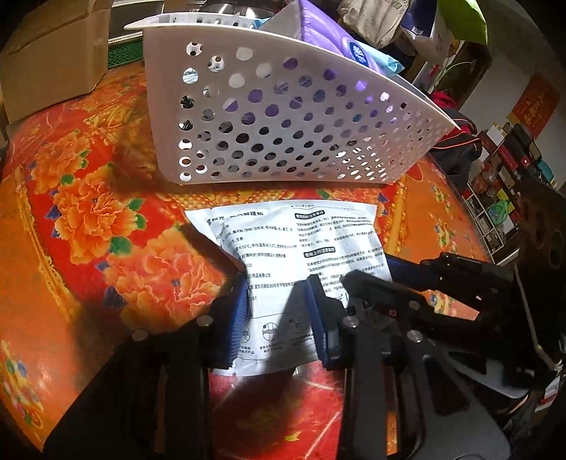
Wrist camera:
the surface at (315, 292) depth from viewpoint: 10.3 centimeters
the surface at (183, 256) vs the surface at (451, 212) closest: the surface at (183, 256)
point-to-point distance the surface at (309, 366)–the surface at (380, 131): 17.4 centimeters
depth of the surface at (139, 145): 17.2 centimeters
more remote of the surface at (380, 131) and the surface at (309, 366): the surface at (380, 131)
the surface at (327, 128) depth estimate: 13.1 centimeters
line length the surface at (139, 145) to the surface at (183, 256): 12.9 centimeters
